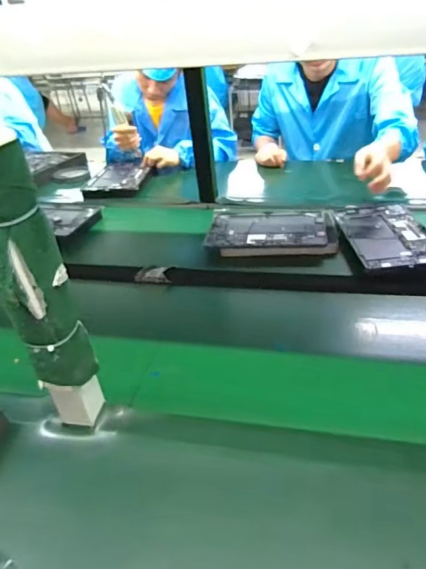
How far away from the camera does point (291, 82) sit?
4.240ft

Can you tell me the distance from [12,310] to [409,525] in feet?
1.53

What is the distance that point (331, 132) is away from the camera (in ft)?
4.22

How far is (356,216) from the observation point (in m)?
0.92

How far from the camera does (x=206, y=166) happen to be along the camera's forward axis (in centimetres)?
102.4

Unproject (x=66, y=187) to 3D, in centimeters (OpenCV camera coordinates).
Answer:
(-46.1, -31.6, 135.0)

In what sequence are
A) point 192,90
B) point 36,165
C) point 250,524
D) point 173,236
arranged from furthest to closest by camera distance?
point 36,165
point 173,236
point 192,90
point 250,524

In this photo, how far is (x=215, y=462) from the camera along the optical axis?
531 millimetres

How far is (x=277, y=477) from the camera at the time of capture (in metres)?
0.52

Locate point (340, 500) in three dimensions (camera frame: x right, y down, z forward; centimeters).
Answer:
(14.7, 24.2, 48.7)

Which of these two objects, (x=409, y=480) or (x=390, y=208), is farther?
(x=390, y=208)

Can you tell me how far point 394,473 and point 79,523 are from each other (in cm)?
34.5

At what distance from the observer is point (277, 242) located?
869 mm

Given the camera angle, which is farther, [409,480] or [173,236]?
[173,236]

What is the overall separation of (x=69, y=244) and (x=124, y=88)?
629 millimetres

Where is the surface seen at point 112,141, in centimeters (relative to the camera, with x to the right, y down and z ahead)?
(-32.4, -47.5, 136.8)

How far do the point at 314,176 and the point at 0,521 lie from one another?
1.20 meters

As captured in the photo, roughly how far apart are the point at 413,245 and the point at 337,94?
26.00 inches

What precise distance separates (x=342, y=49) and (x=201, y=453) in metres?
0.46

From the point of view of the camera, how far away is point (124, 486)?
50.2 cm

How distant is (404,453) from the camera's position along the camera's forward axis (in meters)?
0.47

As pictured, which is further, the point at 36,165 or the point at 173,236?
the point at 36,165

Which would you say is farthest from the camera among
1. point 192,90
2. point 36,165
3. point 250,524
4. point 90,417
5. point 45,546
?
point 36,165
